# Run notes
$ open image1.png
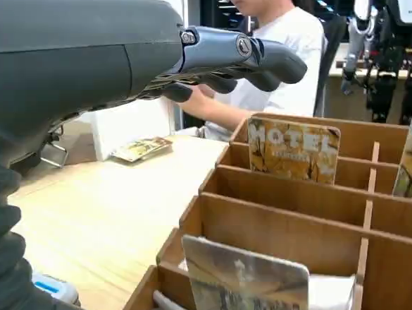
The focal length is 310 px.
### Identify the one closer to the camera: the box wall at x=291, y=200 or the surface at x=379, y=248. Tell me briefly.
Should be the surface at x=379, y=248.

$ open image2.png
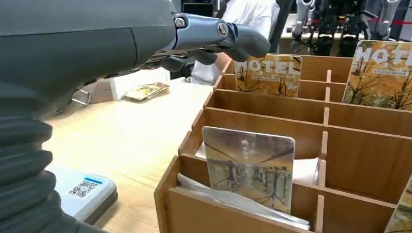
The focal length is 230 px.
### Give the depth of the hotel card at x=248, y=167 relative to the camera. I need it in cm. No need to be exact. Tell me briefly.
14 centimetres.

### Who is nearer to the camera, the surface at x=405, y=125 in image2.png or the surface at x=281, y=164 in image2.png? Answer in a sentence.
The closer one is the surface at x=281, y=164 in image2.png.

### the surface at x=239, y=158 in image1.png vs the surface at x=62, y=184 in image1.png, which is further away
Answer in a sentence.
The surface at x=62, y=184 in image1.png is further away.

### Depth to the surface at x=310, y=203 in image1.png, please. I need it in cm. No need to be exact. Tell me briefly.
About 18 centimetres.

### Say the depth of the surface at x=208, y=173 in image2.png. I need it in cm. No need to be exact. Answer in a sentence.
I'd say 17 centimetres.

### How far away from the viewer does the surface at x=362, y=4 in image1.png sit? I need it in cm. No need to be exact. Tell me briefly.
174 centimetres, roughly.

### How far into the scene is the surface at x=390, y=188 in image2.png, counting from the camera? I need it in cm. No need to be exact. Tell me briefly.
16 centimetres or so.

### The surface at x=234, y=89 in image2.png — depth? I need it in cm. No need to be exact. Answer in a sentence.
That's 23 centimetres.

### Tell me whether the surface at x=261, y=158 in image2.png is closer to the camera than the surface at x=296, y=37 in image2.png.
Yep.

